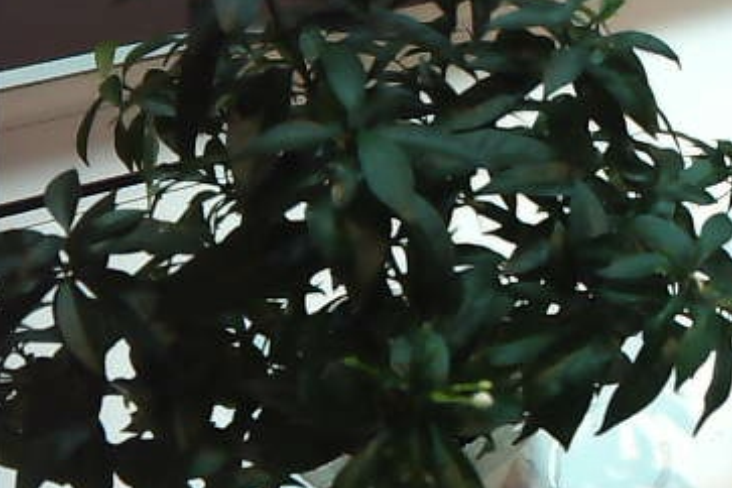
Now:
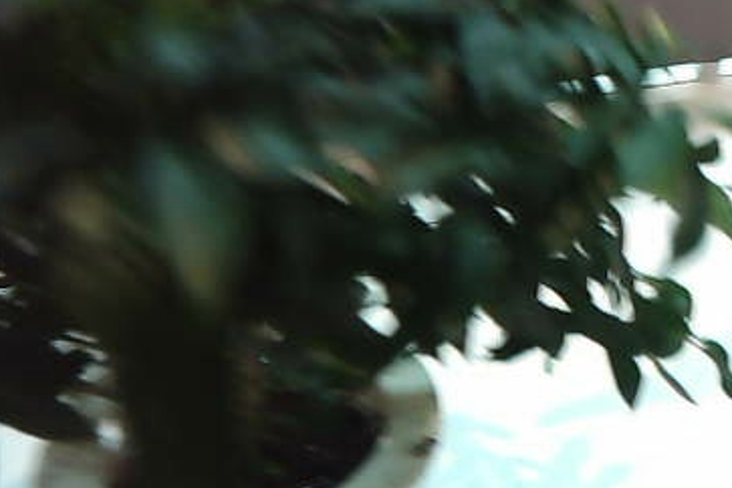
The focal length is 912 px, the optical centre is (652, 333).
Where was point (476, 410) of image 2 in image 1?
hidden
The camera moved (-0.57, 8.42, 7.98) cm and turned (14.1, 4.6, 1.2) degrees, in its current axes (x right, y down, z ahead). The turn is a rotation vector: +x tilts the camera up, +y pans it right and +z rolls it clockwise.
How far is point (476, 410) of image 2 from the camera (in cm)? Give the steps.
In image 1: hidden, so can't triangulate
Depth by eye ≈ 48.2 cm
